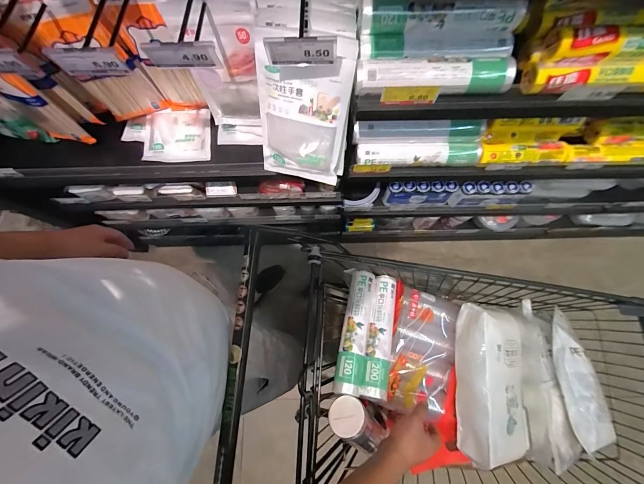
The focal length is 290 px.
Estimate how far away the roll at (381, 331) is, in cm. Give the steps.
Endpoints: (386, 275), (372, 401)
Physical size ≈ 26.8 cm
Size in pixels = sqrt((386 - 372)^2 + (401 - 275)^2) = 127 px
Distance from the camera = focal length * physical size / size in pixels = 290 * 26.8 / 127 = 61.2 cm
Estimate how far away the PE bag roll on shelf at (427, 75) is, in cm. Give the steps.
Endpoints: (357, 78), (515, 75)
Physical size ≈ 26.5 cm
Size in pixels = sqrt((515 - 357)^2 + (78 - 75)^2) = 158 px
Distance from the camera = focal length * physical size / size in pixels = 290 * 26.5 / 158 = 48.6 cm
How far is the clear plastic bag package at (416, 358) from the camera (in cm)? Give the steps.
Endpoints: (417, 289), (404, 412)
Physical size ≈ 26.6 cm
Size in pixels = sqrt((417 - 404)^2 + (412 - 289)^2) = 124 px
Distance from the camera = focal length * physical size / size in pixels = 290 * 26.6 / 124 = 62.2 cm
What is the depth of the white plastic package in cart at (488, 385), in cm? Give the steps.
Endpoints: (488, 307), (493, 469)
Physical size ≈ 33.3 cm
Size in pixels = sqrt((493 - 488)^2 + (469 - 307)^2) = 162 px
Distance from the camera = focal length * physical size / size in pixels = 290 * 33.3 / 162 = 59.6 cm
